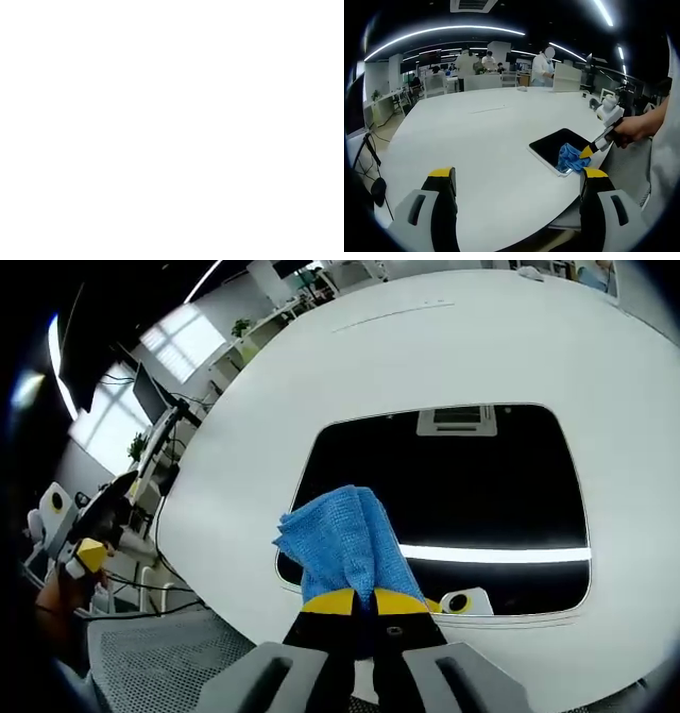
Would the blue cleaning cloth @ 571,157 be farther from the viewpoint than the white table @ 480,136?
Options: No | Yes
No

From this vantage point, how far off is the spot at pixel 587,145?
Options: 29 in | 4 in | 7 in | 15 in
15 in

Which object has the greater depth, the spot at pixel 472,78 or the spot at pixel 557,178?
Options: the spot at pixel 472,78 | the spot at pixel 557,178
the spot at pixel 472,78

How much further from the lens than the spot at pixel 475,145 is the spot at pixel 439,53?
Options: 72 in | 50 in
50 in

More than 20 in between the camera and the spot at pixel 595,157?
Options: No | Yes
No

